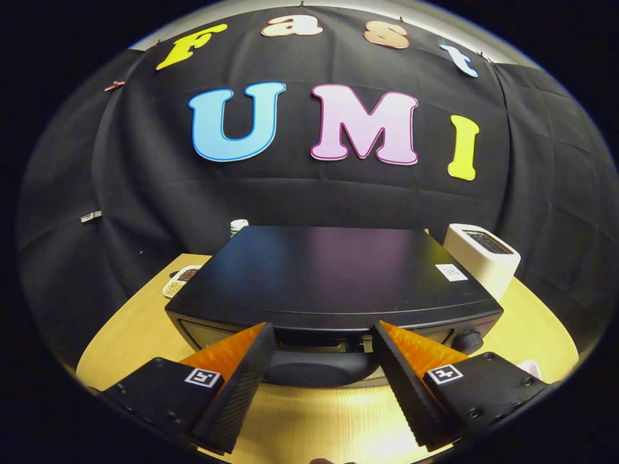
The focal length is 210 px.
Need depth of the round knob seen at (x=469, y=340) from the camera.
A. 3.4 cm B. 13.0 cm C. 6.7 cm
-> B
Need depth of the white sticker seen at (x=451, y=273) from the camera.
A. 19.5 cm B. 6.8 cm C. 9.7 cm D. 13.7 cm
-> A
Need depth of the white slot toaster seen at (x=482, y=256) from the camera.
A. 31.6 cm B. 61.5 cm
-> A
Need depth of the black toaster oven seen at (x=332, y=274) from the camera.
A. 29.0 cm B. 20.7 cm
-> B
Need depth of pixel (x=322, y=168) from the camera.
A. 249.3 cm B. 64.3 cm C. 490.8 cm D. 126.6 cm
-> B
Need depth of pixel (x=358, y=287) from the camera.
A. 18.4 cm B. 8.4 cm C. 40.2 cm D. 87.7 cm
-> A
